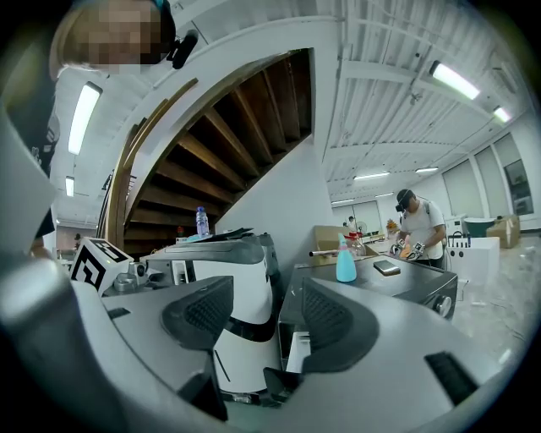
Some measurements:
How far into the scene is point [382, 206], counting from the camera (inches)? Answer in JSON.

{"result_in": 180}

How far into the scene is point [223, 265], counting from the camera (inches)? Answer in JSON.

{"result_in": 19}

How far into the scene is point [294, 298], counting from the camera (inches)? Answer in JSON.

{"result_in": 16}

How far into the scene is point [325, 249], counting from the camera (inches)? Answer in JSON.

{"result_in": 54}

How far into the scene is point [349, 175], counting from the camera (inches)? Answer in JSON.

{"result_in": 144}

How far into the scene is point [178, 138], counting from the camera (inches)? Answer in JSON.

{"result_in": 28}

